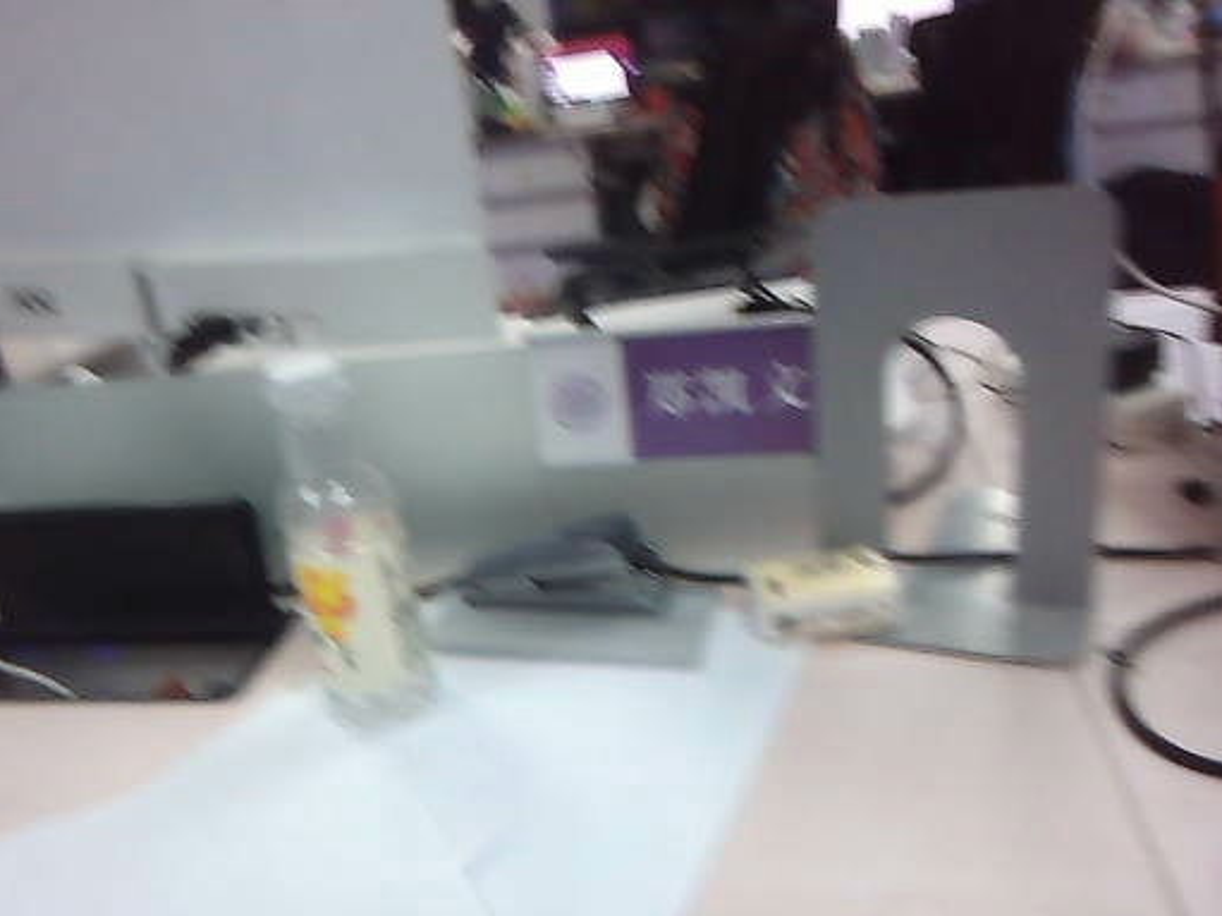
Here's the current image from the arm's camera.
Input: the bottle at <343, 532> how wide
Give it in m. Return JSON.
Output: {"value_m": 0.062}
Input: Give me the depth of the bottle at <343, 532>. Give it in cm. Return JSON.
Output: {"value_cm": 58.0}
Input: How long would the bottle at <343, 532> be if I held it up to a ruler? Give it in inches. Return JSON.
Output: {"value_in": 8.2}
